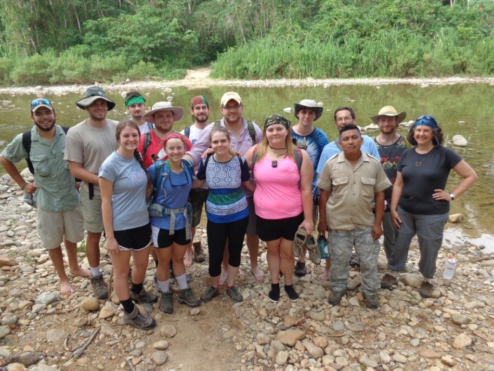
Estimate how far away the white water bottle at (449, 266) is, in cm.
390.9
